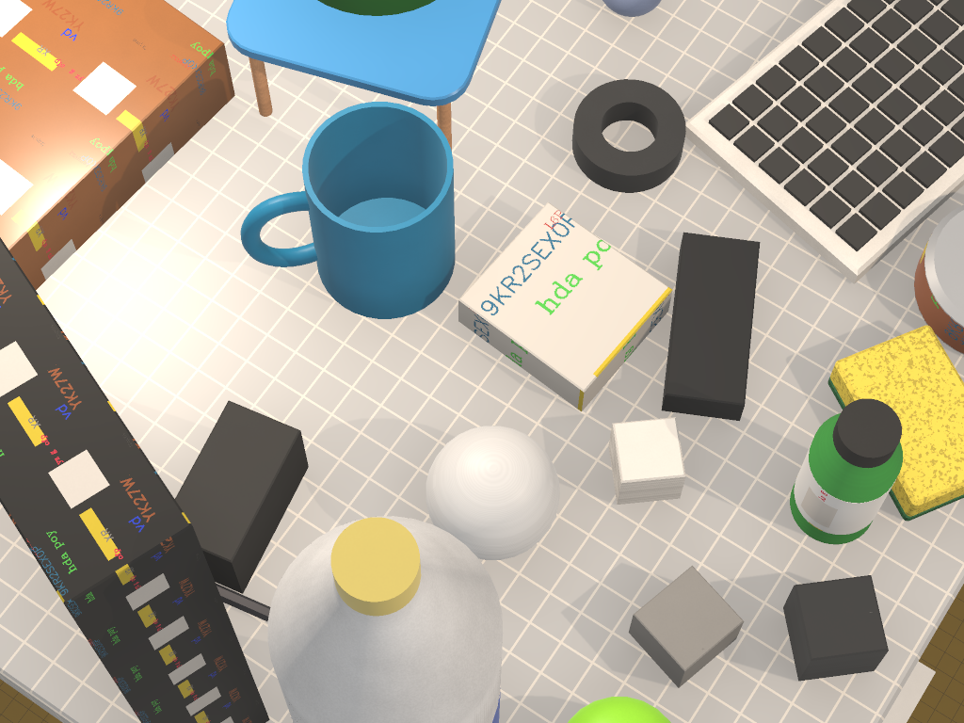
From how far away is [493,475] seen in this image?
913 mm

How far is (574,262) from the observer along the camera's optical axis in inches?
39.61

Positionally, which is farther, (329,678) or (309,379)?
(309,379)

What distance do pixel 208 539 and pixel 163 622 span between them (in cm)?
18.2

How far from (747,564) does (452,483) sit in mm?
162

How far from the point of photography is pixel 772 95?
3.487 feet

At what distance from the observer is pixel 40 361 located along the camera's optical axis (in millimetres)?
701

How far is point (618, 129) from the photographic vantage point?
107.2cm

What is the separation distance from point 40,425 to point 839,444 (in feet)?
1.257

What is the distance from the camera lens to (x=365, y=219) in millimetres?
1043

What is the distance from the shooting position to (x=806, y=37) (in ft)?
3.549

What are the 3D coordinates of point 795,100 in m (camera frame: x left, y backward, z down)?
(-0.175, -1.060, -0.146)

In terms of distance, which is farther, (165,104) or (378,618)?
(165,104)

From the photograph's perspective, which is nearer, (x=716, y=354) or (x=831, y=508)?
(x=831, y=508)

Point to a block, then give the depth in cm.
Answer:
(835, 628), 91.1 cm

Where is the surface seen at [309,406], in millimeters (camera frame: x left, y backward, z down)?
(91, -1000, 24)

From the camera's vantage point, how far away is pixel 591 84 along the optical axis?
108.4 cm

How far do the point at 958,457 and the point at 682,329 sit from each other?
15.5 cm
